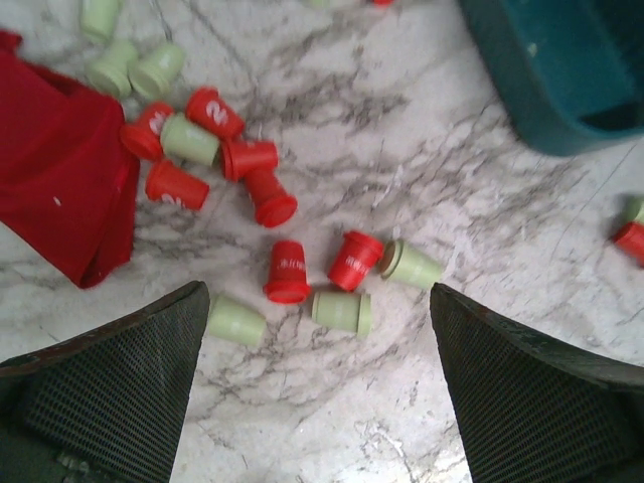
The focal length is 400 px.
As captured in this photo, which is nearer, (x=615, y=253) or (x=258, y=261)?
(x=258, y=261)

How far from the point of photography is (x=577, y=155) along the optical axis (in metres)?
0.350

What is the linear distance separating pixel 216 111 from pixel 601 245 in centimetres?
35.4

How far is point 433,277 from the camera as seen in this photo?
0.305 m

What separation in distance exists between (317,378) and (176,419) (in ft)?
0.639

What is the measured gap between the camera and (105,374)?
8.1cm

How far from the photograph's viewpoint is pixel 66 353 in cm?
8.0

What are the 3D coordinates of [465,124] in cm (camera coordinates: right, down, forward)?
(13.4, -11.1, 36.7)

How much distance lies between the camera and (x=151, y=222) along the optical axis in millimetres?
321

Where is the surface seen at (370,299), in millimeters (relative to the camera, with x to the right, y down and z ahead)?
(40, 46, 321)

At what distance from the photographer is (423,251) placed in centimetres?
33.5

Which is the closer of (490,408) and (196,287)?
(490,408)

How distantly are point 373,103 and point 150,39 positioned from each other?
21.5 cm

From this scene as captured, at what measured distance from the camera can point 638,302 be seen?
1.115 feet

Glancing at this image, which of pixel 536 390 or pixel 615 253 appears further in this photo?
pixel 615 253

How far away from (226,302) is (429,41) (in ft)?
1.031

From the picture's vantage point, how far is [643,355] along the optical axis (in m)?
0.329

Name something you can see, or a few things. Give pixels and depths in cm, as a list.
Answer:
- mint capsule [343,310]: 28.8 cm
